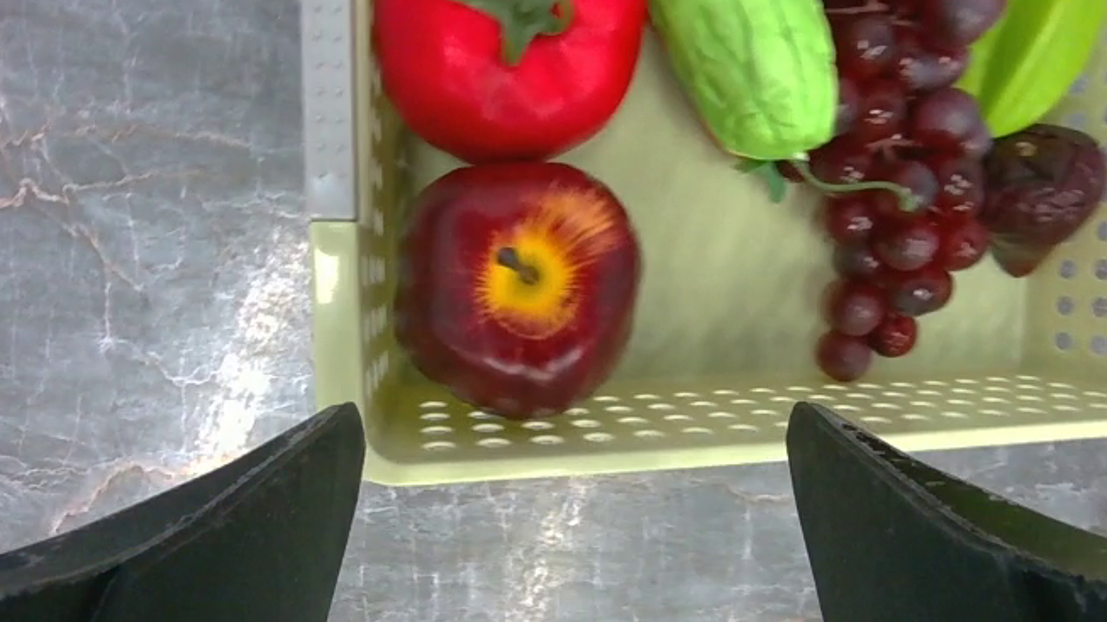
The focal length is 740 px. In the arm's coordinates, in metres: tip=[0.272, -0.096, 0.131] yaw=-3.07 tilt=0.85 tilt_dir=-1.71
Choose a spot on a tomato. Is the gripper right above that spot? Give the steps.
Tomato: at (507, 29)
Spot straight below the gripper: (538, 395)
Gap right in the picture ~ -0.005 m
Gap up in the picture ~ 0.097 m
Picture right, in the arm's axes = (cos(yaw), sin(yaw)) = (cos(-3.07), sin(-3.07)) = (-0.997, -0.072)
Picture up, in the arm's axes = (-sin(yaw), cos(yaw)) = (0.072, -0.997)
Move = gap right * picture right + gap up * picture up = -0.005 * (-0.997, -0.072) + 0.097 * (0.072, -0.997) = (0.012, -0.096) m
New position = tip + move = (0.272, -0.096) + (0.012, -0.096) = (0.284, -0.192) m
Length of the move = sqrt(0.012**2 + (-0.096)**2) = 0.097 m
Lined up (within 0.02 m)? 0.097 >= 0.02, so no
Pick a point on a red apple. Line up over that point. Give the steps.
Red apple: at (516, 288)
Spot straight below the gripper: (538, 395)
Gap right in the picture ~ -0.006 m
Gap up in the picture ~ 0.028 m
Picture right, in the arm's axes = (cos(yaw), sin(yaw)) = (cos(-3.07), sin(-3.07)) = (-0.997, -0.072)
Picture up, in the arm's axes = (-sin(yaw), cos(yaw)) = (0.072, -0.997)
Move = gap right * picture right + gap up * picture up = -0.006 * (-0.997, -0.072) + 0.028 * (0.072, -0.997) = (0.008, -0.027) m
New position = tip + move = (0.272, -0.096) + (0.008, -0.027) = (0.280, -0.123) m
Length of the move = sqrt(0.008**2 + (-0.027)**2) = 0.028 m
Lined up already (within 0.02 m)? 0.028 >= 0.02, so no
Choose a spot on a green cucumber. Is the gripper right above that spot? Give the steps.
Green cucumber: at (736, 26)
Spot straight below the gripper: (538, 395)
Gap right in the picture ~ 0.055 m
Gap up in the picture ~ 0.098 m
Picture right, in the arm's axes = (cos(yaw), sin(yaw)) = (cos(-3.07), sin(-3.07)) = (-0.997, -0.072)
Picture up, in the arm's axes = (-sin(yaw), cos(yaw)) = (0.072, -0.997)
Move = gap right * picture right + gap up * picture up = 0.055 * (-0.997, -0.072) + 0.098 * (0.072, -0.997) = (-0.048, -0.102) m
New position = tip + move = (0.272, -0.096) + (-0.048, -0.102) = (0.224, -0.198) m
Length of the move = sqrt((-0.048)**2 + (-0.102)**2) = 0.113 m
Lined up (within 0.02 m)? 0.113 >= 0.02, so no
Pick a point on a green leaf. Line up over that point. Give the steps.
Green leaf: at (1050, 17)
Spot straight below the gripper: (538, 395)
Gap right in the picture ~ 0.181 m
Gap up in the picture ~ 0.120 m
Picture right, in the arm's axes = (cos(yaw), sin(yaw)) = (cos(-3.07), sin(-3.07)) = (-0.997, -0.072)
Picture up, in the arm's axes = (-sin(yaw), cos(yaw)) = (0.072, -0.997)
Move = gap right * picture right + gap up * picture up = 0.181 * (-0.997, -0.072) + 0.120 * (0.072, -0.997) = (-0.172, -0.133) m
New position = tip + move = (0.272, -0.096) + (-0.172, -0.133) = (0.100, -0.229) m
Length of the move = sqrt((-0.172)**2 + (-0.133)**2) = 0.217 m
Lined up already (within 0.02 m)? 0.217 >= 0.02, so no
